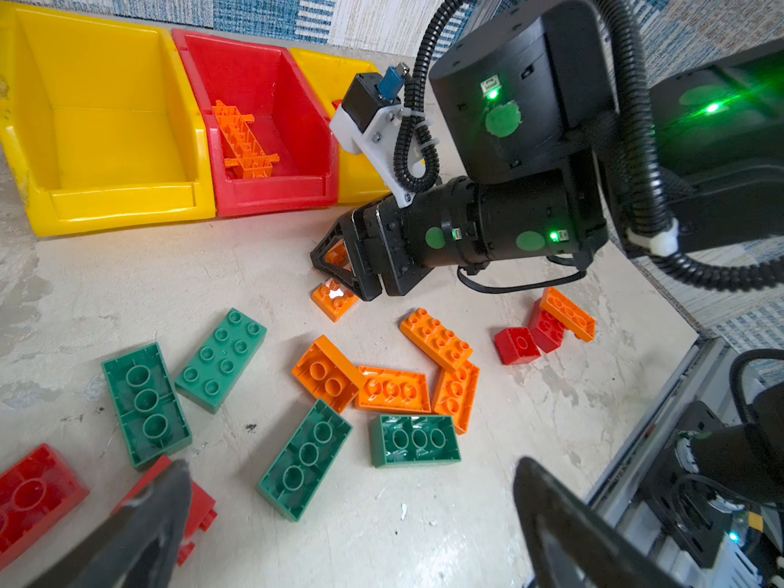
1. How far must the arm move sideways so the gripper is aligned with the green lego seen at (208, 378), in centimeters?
Approximately 9.4 centimeters to the left.
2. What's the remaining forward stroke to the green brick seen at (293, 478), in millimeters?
Around 75 millimeters to go.
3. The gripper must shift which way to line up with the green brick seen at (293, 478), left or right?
Looks like left.
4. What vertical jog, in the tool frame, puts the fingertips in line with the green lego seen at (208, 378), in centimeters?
For the arm to point straight at the green lego seen at (208, 378), its up/down shift in the gripper's own frame is 6.5 centimeters down.
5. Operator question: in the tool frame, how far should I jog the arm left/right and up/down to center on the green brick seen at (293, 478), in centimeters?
It's 3.6 centimeters to the left and 11.1 centimeters down.
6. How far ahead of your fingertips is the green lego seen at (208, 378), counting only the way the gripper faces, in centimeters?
Roughly 11.1 centimeters.
